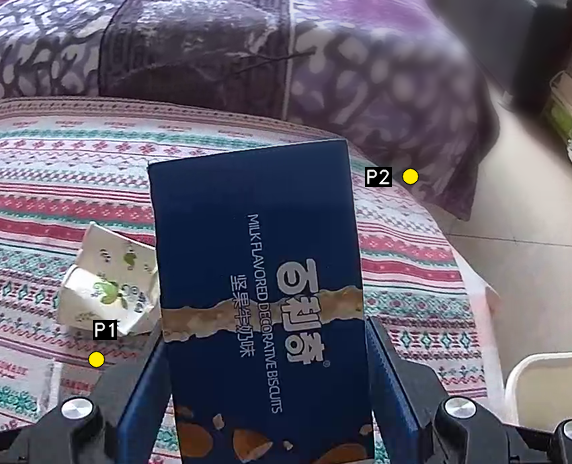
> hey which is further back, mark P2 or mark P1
mark P2
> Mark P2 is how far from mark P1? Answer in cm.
44.5
